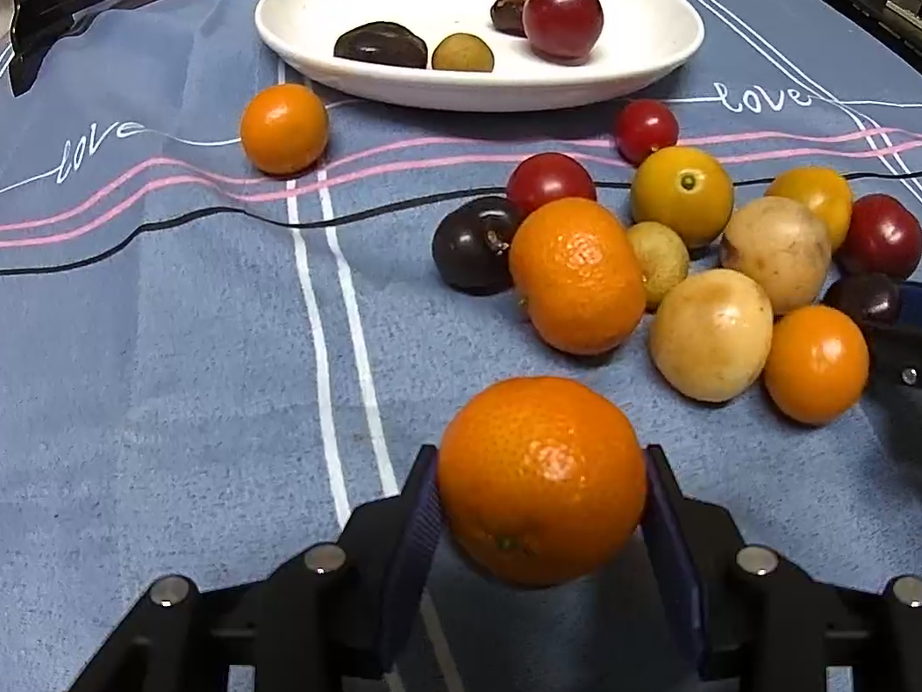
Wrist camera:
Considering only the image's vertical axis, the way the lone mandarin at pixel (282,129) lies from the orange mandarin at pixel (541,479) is up.
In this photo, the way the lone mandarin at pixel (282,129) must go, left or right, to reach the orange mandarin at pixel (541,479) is right.
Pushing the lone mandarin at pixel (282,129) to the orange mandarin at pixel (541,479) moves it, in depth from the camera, closer
